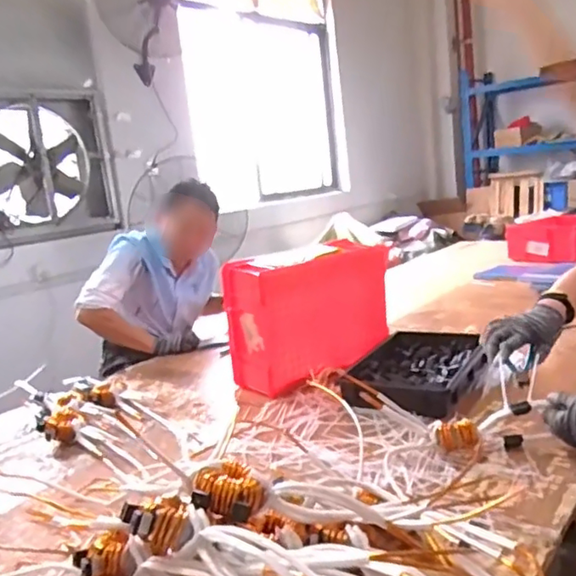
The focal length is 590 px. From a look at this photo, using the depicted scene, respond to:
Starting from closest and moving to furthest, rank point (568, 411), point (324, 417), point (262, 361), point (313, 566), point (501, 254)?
point (313, 566), point (568, 411), point (324, 417), point (262, 361), point (501, 254)

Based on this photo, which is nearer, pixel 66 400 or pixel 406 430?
pixel 406 430

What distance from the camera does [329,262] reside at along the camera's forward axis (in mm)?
1287

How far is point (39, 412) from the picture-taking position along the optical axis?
4.212ft

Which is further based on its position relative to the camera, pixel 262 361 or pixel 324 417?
pixel 262 361

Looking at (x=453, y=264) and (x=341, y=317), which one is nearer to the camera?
(x=341, y=317)

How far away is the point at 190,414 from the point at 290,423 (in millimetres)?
229

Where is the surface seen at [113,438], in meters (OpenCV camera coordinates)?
(-0.334, 0.288, 1.124)

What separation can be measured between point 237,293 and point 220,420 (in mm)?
267

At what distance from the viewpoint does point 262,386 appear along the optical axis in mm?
1257

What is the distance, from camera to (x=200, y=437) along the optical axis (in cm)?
110.2

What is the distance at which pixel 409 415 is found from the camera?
1061mm

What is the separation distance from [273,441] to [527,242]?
65.26 inches

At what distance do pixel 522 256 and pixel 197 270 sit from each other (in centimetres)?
132.4

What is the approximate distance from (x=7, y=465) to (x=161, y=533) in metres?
0.650

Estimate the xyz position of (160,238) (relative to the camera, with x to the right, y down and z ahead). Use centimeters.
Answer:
(-36.1, -14.1, 166.9)

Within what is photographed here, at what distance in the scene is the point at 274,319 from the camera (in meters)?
1.250

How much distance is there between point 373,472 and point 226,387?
526 millimetres

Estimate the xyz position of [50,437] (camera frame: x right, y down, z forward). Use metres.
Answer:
(-0.459, 0.288, 1.136)

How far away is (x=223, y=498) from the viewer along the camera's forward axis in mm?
613

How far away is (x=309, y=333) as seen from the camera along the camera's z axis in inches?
50.46

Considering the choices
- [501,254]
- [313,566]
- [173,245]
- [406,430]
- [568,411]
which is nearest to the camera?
[313,566]

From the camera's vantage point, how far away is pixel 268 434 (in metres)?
1.084
